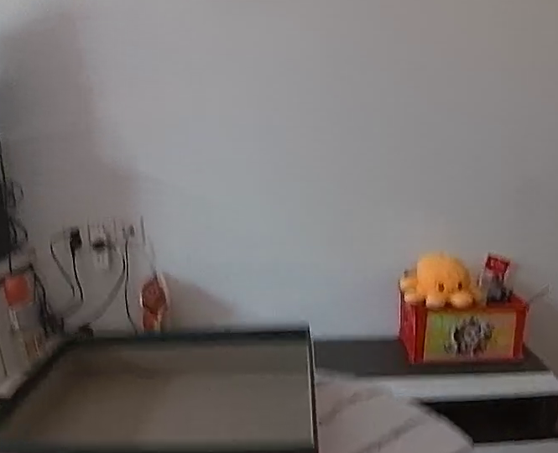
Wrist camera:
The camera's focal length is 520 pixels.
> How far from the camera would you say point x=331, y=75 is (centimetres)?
140.9 cm, roughly.
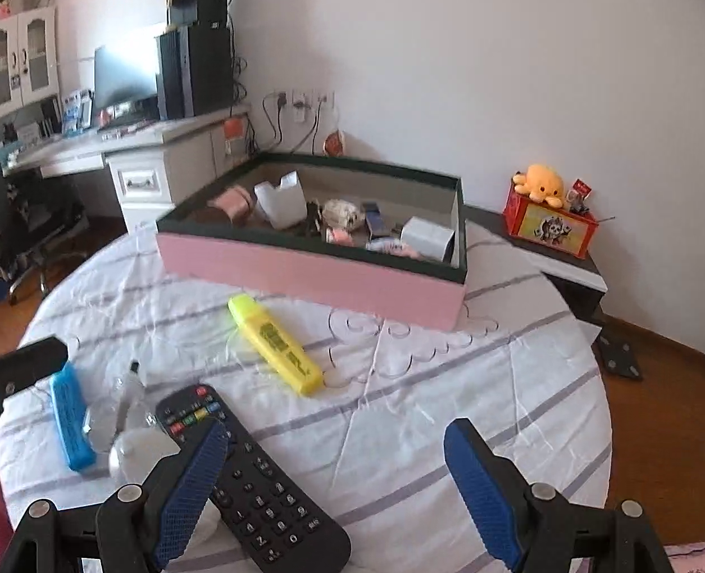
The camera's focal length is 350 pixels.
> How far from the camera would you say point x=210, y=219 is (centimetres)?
34.6 cm, roughly.
